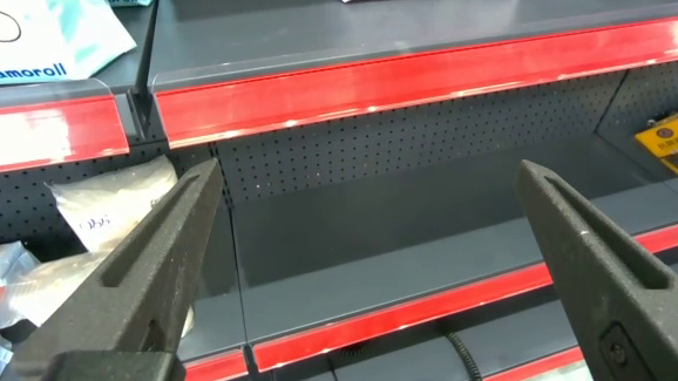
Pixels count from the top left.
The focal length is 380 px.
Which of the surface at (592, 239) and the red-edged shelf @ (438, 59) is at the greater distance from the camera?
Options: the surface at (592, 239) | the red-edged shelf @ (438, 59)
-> the red-edged shelf @ (438, 59)
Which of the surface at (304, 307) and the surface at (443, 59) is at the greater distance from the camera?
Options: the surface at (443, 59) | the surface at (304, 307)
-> the surface at (304, 307)
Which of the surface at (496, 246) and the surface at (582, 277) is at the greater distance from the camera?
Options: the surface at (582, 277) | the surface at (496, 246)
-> the surface at (496, 246)
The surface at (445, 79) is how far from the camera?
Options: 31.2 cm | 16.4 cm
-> 31.2 cm
